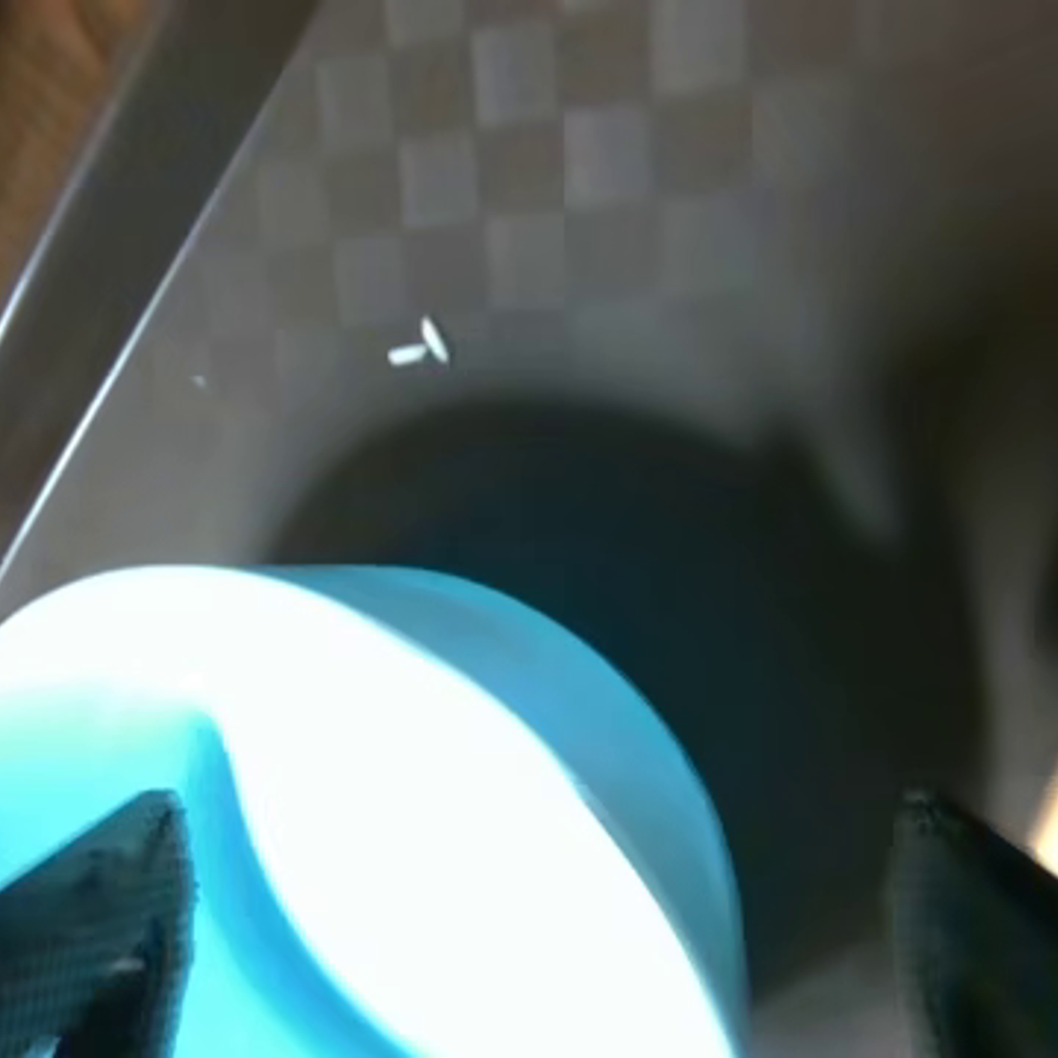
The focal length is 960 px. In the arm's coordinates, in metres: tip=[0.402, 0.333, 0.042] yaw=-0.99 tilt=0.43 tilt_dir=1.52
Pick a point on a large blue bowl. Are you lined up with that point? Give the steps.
Large blue bowl: at (430, 777)
Spot straight below the gripper: (636, 755)
Error right in the image ≈ -0.037 m
Error up in the image ≈ -0.014 m
Image right, in the arm's axes = (cos(yaw), sin(yaw)) = (cos(-0.99), sin(-0.99)) = (0.549, -0.836)
Image up, in the arm's axes = (-sin(yaw), cos(yaw)) = (0.836, 0.549)
Move = error right × image right + error up × image up = -0.037 × (0.549, -0.836) + (-0.014) × (0.836, 0.549) = (-0.032, 0.023) m
Target = tip + move = (0.402, 0.333) + (-0.032, 0.023) = (0.370, 0.356) m
Length of the move = √((-0.032)² + 0.023²) = 0.039 m
Lined up (within 0.02 m)? 0.039 ≥ 0.02, so no
